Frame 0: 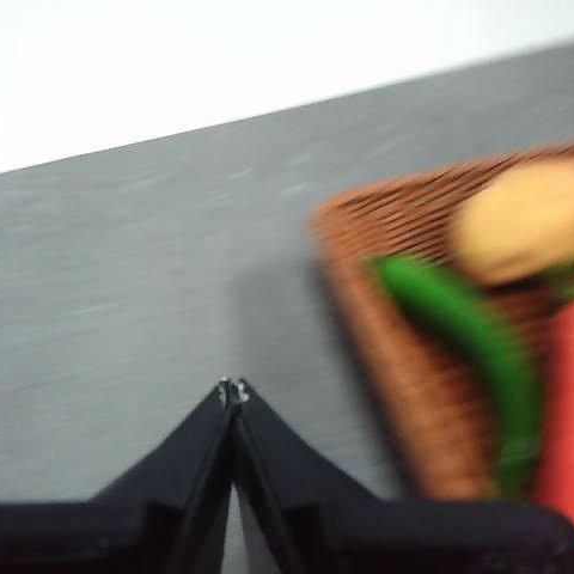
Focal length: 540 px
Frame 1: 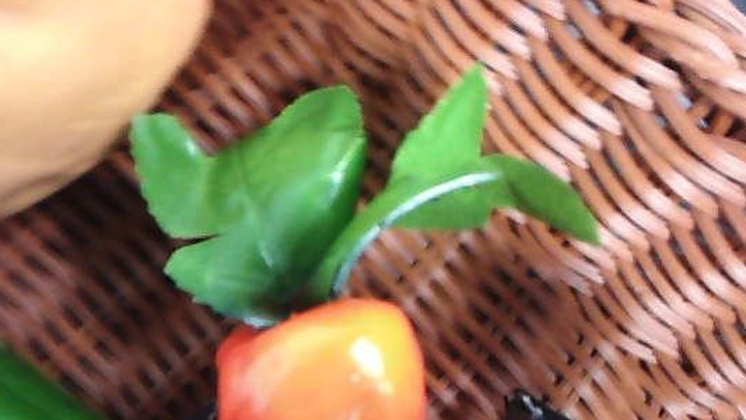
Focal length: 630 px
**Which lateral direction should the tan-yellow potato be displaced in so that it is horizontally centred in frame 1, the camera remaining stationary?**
right

